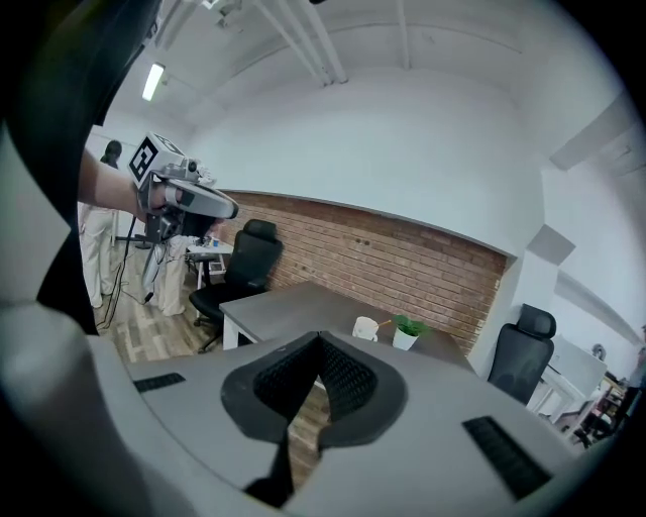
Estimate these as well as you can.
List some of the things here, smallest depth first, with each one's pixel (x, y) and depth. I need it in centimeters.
1. white mug: [366, 328], 59.9 cm
2. green potted plant: [407, 331], 60.7 cm
3. white desk: [215, 253], 129.4 cm
4. black office chair: [256, 250], 137.2 cm

